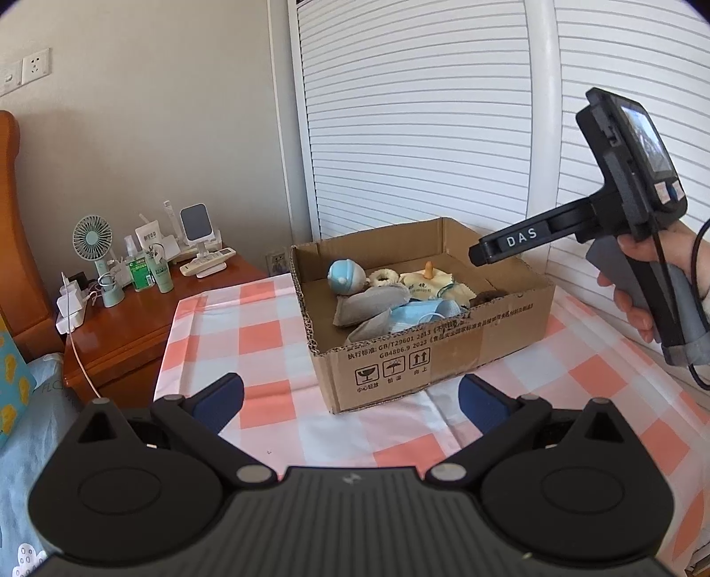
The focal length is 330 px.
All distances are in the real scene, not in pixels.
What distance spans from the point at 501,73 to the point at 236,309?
0.585m

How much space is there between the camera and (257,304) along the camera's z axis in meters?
0.465

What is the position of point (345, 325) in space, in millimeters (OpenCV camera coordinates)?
(-6, 30, 370)

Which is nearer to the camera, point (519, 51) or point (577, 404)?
point (577, 404)

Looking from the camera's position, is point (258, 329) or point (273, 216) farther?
point (273, 216)

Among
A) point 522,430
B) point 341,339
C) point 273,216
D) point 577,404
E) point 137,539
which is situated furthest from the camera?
point 273,216

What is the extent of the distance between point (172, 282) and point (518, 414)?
725 mm

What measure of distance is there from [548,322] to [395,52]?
61.9cm

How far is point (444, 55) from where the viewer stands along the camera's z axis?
1.608ft

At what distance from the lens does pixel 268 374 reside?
1.128ft

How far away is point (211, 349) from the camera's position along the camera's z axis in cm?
38.5

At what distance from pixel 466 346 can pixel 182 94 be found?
938 mm

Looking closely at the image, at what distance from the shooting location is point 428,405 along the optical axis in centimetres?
29.1

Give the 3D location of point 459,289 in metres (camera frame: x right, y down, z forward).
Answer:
(0.140, -0.012, 0.409)

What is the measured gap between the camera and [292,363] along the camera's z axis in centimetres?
35.7

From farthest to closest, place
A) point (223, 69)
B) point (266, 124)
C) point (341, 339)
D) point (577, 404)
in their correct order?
point (266, 124), point (223, 69), point (341, 339), point (577, 404)

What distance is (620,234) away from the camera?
0.514 ft

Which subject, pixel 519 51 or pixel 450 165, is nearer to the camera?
pixel 519 51

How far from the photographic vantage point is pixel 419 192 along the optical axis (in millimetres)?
703

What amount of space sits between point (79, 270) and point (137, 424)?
0.921 m

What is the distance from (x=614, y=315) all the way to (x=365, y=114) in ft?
2.278

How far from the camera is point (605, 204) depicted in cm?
15.6

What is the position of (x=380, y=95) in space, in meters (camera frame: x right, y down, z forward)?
(0.068, -0.469, 0.659)
